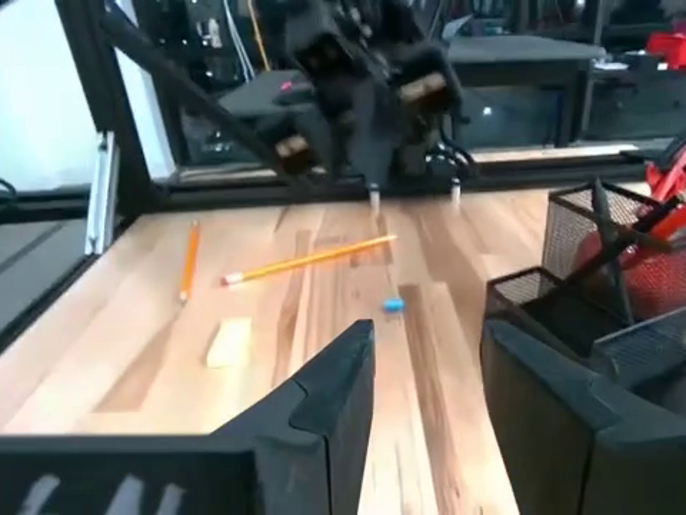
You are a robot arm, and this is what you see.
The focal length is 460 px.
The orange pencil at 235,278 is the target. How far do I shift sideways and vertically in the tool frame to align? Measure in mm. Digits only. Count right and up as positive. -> -158, -117
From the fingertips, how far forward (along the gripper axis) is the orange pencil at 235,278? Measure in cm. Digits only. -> 30.9
